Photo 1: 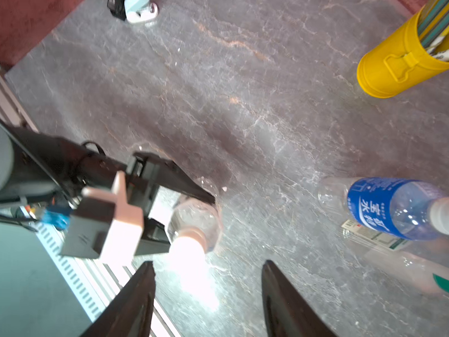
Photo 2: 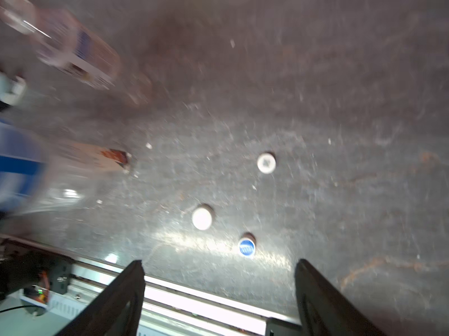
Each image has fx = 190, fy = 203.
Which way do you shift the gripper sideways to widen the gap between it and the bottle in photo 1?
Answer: left
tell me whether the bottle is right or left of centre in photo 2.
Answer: left
